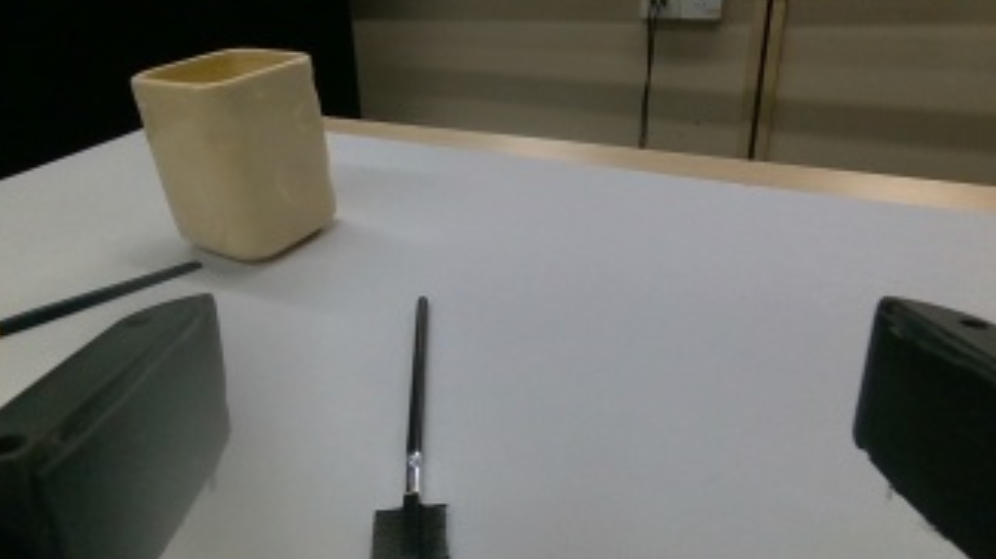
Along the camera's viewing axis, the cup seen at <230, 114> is 13.9 inches out.
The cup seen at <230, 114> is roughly 3.9 inches across.
